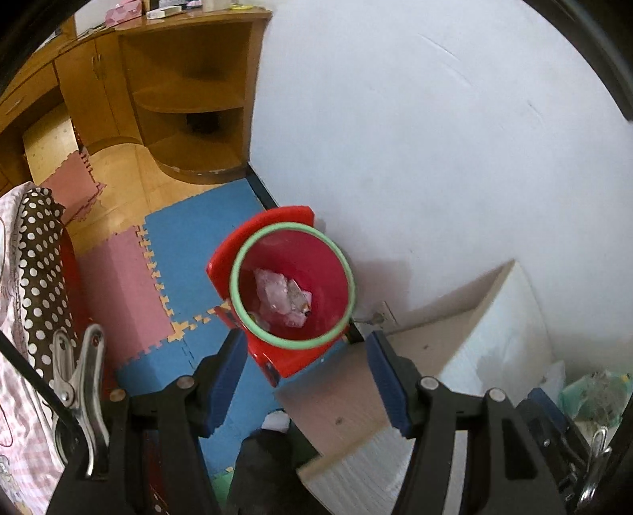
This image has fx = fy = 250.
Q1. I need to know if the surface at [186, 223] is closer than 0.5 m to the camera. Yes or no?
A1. No.

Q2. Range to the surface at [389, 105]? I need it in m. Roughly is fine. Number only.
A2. 0.37

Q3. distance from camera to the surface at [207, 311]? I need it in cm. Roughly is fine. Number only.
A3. 87

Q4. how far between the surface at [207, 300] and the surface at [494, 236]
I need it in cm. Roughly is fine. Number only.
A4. 93

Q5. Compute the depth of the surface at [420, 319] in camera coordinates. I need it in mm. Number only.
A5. 558

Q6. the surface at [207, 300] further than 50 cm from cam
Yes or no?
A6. Yes.

